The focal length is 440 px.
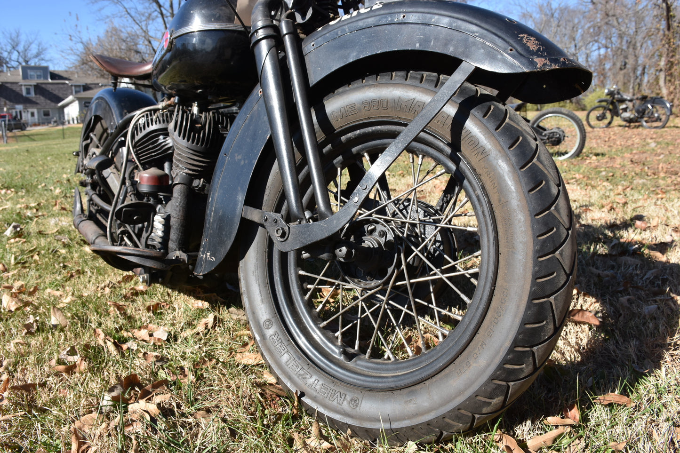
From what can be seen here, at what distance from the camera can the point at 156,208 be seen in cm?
228

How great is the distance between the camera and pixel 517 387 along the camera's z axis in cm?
123

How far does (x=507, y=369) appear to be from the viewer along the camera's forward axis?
1.22 metres

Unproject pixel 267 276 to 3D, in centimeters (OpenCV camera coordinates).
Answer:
(-30, 20, 179)

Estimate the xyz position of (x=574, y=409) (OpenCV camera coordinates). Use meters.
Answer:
(0.81, 0.63, 1.52)

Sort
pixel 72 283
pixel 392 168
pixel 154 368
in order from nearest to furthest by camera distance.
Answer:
pixel 154 368, pixel 72 283, pixel 392 168

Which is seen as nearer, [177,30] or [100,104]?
[177,30]

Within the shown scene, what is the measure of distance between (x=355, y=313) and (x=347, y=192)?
68cm

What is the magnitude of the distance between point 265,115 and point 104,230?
190cm

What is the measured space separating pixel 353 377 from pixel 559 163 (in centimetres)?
618

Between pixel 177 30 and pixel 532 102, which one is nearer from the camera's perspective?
pixel 532 102

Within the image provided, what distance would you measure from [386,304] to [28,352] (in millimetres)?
1800

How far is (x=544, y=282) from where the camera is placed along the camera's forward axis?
1.20 meters

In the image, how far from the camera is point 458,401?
4.17 feet

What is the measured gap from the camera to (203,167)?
7.00 feet

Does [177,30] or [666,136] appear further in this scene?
[666,136]

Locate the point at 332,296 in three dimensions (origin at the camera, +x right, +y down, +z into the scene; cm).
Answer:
(-5, 42, 266)

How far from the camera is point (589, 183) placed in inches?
195

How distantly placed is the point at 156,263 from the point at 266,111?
958 mm

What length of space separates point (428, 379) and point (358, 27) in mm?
1180

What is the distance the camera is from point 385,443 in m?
1.39

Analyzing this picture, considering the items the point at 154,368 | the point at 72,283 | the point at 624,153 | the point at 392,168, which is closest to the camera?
the point at 154,368

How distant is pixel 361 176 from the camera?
2268 millimetres
